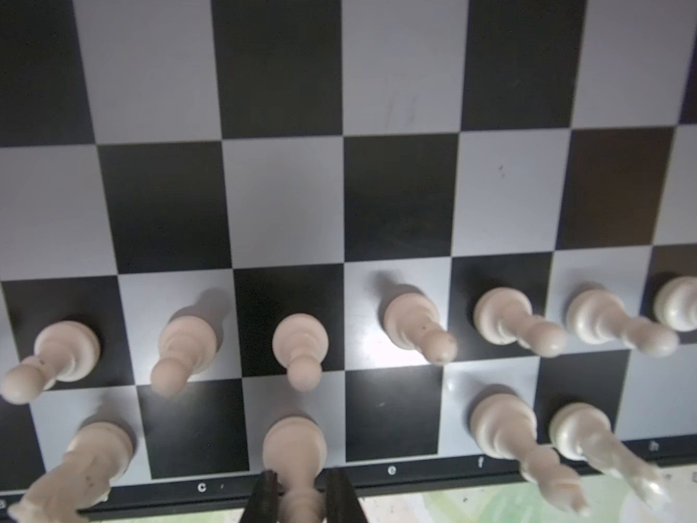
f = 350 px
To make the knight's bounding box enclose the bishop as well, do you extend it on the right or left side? right
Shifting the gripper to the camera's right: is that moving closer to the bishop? yes
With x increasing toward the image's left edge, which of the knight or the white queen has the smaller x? the white queen
